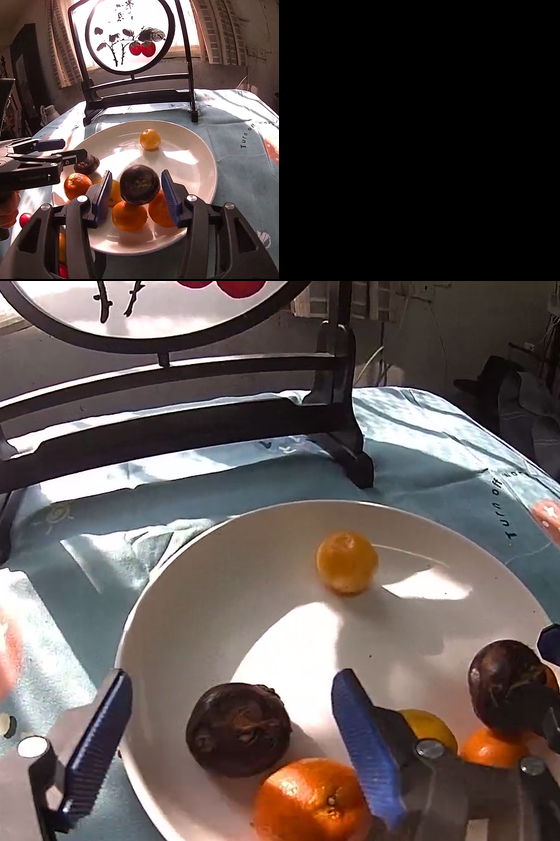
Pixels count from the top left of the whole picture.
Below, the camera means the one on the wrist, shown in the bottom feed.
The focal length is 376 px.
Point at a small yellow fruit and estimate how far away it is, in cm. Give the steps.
Pixel: (347, 562)
Edges: (347, 530), (347, 597)
Size in pixels = 597 - 530 = 67 px
True size ~ 4.1 cm
Depth = focal length * true size / size in pixels = 376 * 4.1 / 67 = 23.0 cm
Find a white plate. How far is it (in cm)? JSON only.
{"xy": [169, 581], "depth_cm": 20.9}
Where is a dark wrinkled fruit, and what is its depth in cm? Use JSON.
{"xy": [238, 730], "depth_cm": 14.6}
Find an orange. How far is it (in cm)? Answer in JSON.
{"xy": [313, 813], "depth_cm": 10.7}
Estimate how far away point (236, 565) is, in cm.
23.3
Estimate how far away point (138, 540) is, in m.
0.27
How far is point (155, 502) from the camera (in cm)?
31.2
